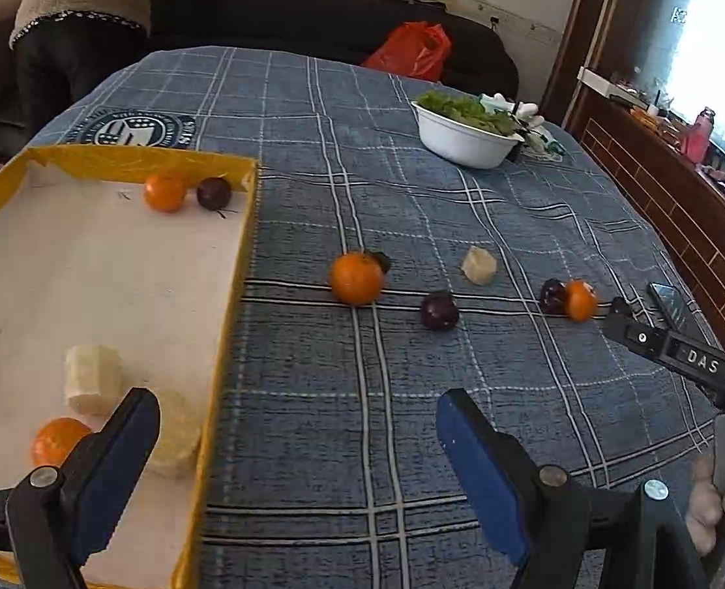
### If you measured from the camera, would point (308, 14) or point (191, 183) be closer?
point (191, 183)

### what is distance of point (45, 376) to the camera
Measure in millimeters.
172

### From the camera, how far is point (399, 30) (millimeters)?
1096

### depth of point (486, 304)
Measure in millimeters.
318

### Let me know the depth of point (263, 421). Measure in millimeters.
204

